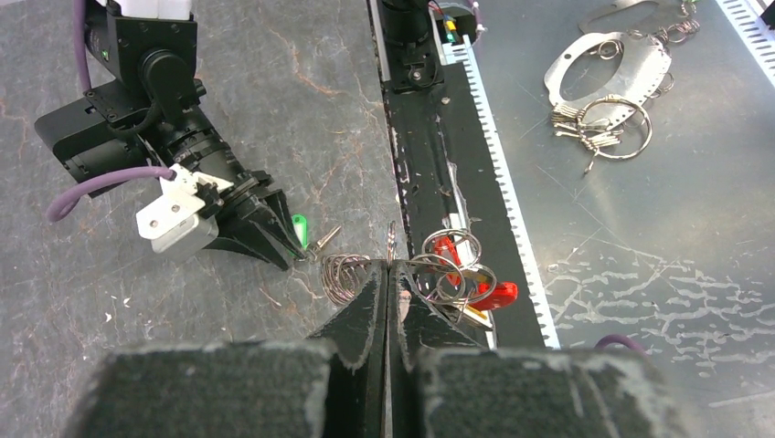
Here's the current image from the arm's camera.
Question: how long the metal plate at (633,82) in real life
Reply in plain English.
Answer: I'd guess 14.6 centimetres.

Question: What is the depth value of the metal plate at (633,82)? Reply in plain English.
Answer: It's roughly 48.4 centimetres from the lens.

